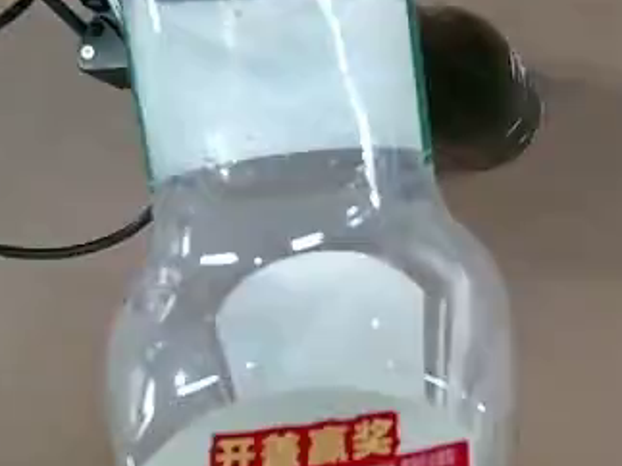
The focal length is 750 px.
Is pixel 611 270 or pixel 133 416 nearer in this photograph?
pixel 133 416

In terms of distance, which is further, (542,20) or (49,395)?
(49,395)

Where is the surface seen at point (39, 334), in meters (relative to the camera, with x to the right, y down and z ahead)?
(-0.258, 0.098, 0.752)

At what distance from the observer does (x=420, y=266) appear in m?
0.095

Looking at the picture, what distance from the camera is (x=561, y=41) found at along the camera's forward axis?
0.556m

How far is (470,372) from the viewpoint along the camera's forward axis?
0.310ft

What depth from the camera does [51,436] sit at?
0.739 meters

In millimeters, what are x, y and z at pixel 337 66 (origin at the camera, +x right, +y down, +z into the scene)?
(4, -21, 95)

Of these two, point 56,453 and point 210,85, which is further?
point 56,453

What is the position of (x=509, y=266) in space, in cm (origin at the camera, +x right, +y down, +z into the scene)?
(15.4, 2.6, 56.3)

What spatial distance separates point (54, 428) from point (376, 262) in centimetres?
71.4

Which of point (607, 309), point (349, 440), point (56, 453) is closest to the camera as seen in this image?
point (349, 440)

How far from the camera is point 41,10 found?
30.16 inches

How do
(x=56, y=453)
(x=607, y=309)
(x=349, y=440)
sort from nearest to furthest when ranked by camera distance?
(x=349, y=440) < (x=607, y=309) < (x=56, y=453)

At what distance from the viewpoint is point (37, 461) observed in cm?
74.4

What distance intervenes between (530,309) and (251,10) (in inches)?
19.73

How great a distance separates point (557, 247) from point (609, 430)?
141mm

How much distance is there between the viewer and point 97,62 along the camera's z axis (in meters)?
0.344

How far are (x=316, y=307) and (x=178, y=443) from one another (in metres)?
0.023

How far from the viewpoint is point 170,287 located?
0.098m

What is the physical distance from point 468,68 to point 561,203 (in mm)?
172

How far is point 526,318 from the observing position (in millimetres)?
556

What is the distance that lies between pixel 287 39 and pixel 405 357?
0.137ft
